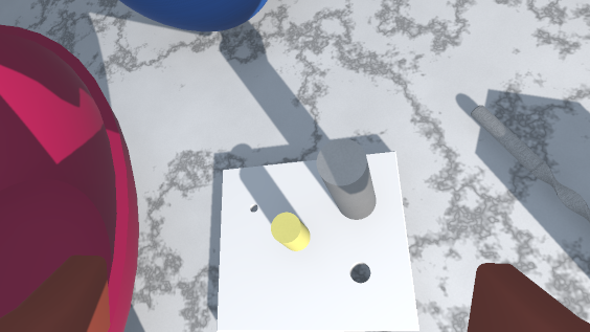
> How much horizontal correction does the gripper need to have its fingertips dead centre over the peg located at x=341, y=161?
52mm
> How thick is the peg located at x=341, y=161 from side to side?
19mm
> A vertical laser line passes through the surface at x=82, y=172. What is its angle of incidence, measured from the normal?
47 deg
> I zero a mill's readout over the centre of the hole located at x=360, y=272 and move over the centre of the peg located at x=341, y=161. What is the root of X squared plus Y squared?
33mm
